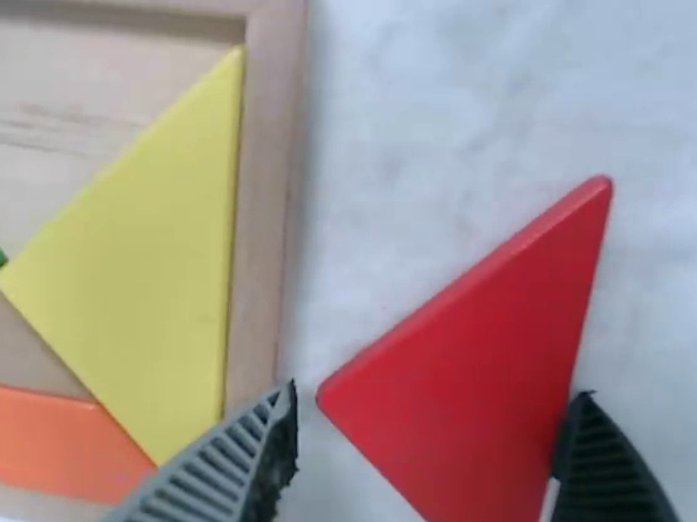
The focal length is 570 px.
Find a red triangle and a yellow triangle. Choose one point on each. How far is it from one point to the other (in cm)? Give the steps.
Red triangle: pixel (452, 403), depth ≈ 12.2 cm
Yellow triangle: pixel (122, 282), depth ≈ 12.1 cm
Offset in the image plane ≈ 7.5 cm
Depth offset = 12.2 - 12.1 = 0.1 cm
Distance = √(offset in the image plane² + depth offset²) = √(7.5² + 0.1²) = 7.5 cm
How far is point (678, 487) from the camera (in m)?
0.123
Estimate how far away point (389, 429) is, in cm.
12.5
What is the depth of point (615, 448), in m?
0.100
